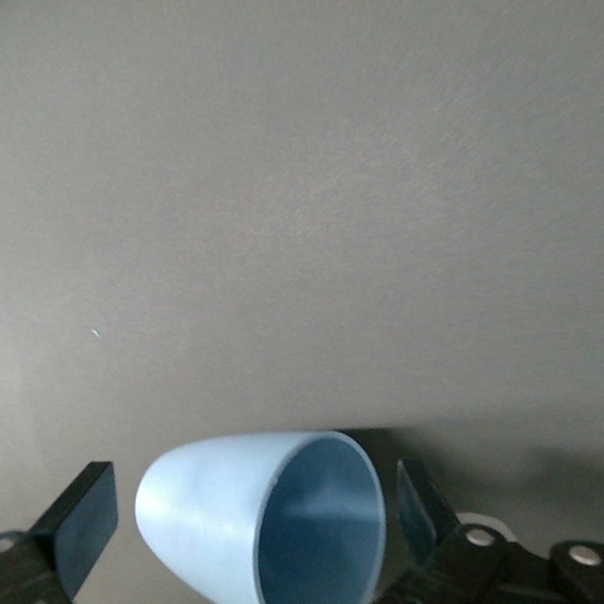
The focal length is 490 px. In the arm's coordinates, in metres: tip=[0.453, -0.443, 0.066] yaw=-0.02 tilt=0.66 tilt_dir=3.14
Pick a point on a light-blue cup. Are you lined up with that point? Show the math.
Light-blue cup: at (273, 516)
Going straight down, the gripper lands at: (290, 473)
Gap right in the image ≈ -0.047 m
Gap up in the image ≈ -0.052 m
Image right, in the arm's axes = (cos(yaw), sin(yaw)) = (cos(-0.02), sin(-0.02)) = (1.000, -0.020)
Image up, in the arm's axes = (-sin(yaw), cos(yaw)) = (0.020, 1.000)
Move = gap right × image right + gap up × image up = -0.047 × (1.000, -0.020) + (-0.052) × (0.020, 1.000) = (-0.048, -0.051) m
Goal = tip + move = (0.453, -0.443) + (-0.048, -0.051) = (0.405, -0.494) m
Length of the move = √((-0.048)² + (-0.051)²) = 0.070 m
Lined up (within 0.02 m)? 0.070 ≥ 0.02, so no
